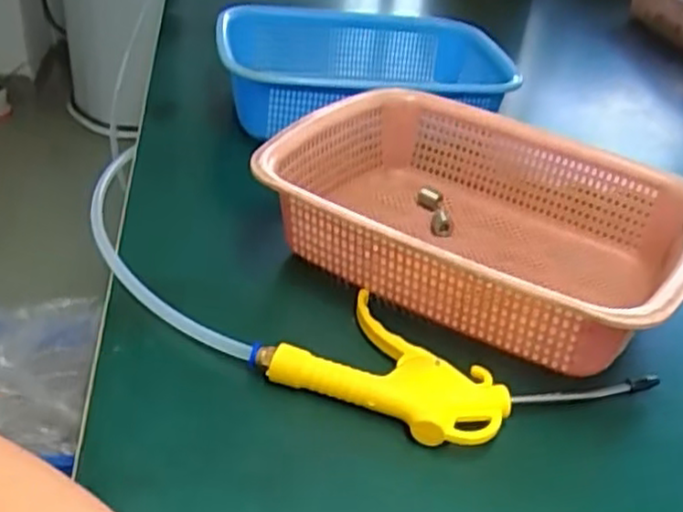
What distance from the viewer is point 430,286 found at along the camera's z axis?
0.46 m

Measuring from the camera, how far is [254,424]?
1.370 feet

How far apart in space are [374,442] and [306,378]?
5.4cm

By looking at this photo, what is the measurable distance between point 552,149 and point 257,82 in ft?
0.91

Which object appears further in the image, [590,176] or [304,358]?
[590,176]

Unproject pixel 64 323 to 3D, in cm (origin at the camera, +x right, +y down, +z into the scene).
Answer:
(-48.2, 11.7, 129.9)

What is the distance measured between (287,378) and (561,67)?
1.24 meters

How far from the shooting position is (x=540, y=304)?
0.41m

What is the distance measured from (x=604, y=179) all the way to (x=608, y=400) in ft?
0.65

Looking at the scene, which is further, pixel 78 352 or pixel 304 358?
pixel 78 352

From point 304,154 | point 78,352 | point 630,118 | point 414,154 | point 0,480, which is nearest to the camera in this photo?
point 0,480

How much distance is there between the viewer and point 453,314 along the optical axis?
0.46 m

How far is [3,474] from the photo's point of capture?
29.7 centimetres

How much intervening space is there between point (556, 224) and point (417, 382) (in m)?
0.23

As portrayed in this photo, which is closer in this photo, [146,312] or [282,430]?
[282,430]

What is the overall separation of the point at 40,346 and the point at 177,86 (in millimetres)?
499

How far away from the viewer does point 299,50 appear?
2.832 feet

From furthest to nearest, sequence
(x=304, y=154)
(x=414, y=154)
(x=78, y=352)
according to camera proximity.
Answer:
(x=78, y=352)
(x=414, y=154)
(x=304, y=154)

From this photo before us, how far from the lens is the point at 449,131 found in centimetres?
60.5

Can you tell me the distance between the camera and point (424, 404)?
407 mm

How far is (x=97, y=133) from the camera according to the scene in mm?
2662

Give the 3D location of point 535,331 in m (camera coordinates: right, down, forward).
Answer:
(0.115, 0.045, 0.430)

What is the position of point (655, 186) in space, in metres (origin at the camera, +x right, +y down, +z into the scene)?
(0.231, -0.051, 0.531)
